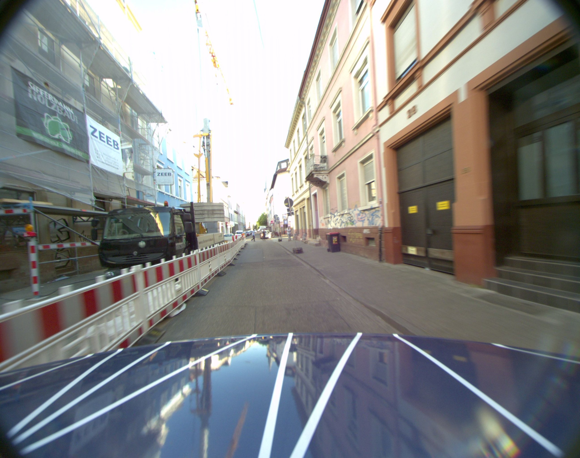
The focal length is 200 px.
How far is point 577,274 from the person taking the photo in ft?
10.3

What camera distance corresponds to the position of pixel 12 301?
5.64 m

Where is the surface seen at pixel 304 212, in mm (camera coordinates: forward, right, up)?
(20200, 1331, 1879)

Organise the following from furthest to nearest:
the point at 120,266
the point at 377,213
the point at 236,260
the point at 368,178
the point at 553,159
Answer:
the point at 236,260 > the point at 368,178 > the point at 377,213 > the point at 120,266 > the point at 553,159

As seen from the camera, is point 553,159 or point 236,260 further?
point 236,260

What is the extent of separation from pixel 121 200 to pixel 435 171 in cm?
1313

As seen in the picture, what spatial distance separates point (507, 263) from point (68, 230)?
46.3 feet

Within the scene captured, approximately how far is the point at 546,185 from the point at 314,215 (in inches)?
508

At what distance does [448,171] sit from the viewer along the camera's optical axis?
189 inches

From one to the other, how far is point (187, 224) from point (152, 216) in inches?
40.7

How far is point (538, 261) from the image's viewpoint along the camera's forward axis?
362cm

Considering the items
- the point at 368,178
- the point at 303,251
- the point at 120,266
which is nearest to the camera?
the point at 120,266

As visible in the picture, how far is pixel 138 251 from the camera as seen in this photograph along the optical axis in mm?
5979

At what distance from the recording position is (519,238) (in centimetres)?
386

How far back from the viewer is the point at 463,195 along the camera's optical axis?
4.17m

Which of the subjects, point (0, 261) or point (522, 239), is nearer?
point (522, 239)

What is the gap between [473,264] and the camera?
13.2 ft

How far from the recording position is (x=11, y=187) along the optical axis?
6.65 meters

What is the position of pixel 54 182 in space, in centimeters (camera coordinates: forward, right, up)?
(683, -794, 163)

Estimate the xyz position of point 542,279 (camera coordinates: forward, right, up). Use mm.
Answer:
(3418, 4214, -812)

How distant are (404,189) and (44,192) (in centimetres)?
1130

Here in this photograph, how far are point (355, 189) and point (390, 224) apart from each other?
2.76 metres

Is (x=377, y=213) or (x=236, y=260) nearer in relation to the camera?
(x=377, y=213)
